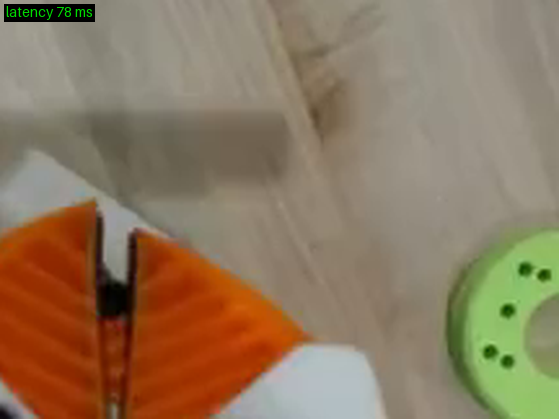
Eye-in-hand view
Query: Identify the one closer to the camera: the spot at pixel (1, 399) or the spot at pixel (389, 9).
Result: Of the spot at pixel (1, 399) and the spot at pixel (389, 9), the one in front from the camera's view is the spot at pixel (1, 399).
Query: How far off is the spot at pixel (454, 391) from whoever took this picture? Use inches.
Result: The spot at pixel (454, 391) is at a depth of 17.6 inches.
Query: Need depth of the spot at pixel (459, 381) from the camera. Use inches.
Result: In camera coordinates, the spot at pixel (459, 381) has a depth of 17.6 inches.
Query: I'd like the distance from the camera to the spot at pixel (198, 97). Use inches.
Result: The distance between the lens and the spot at pixel (198, 97) is 16.0 inches.
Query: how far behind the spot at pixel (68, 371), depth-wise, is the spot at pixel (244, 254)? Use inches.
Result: Subtracting the depth of the spot at pixel (68, 371) from that of the spot at pixel (244, 254) gives 11.3 inches.
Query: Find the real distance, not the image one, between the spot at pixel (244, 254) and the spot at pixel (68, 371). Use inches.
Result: The direct distance between the spot at pixel (244, 254) and the spot at pixel (68, 371) works out to 11.4 inches.
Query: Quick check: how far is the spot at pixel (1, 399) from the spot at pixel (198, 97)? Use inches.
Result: The distance from the spot at pixel (1, 399) to the spot at pixel (198, 97) is 11.6 inches.
